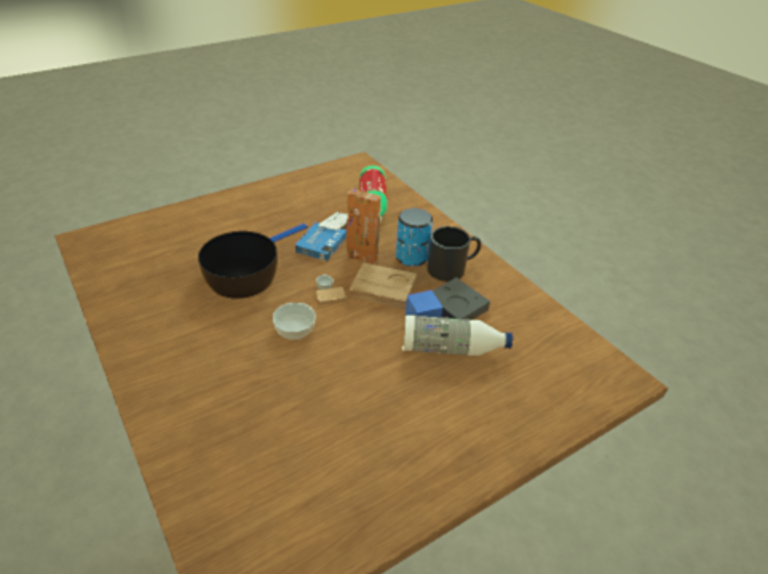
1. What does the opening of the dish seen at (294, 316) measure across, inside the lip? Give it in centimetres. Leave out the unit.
7.8
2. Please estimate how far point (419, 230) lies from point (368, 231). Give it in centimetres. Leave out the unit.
10.8
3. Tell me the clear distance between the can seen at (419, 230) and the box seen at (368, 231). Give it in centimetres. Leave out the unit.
4.0
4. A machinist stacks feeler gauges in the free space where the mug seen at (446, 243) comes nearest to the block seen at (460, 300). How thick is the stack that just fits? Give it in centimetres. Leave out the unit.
1.7
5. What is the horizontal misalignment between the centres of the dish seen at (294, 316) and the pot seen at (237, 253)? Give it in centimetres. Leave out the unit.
19.9
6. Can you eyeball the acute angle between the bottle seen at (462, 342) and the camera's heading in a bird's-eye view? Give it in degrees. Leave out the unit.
89
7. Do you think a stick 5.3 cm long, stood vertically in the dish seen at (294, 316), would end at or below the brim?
No
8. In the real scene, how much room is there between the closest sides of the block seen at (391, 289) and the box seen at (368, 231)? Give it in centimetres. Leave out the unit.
2.7
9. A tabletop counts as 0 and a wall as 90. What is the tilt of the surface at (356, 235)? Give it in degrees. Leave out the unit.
90
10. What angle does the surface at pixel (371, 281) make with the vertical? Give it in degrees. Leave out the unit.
90
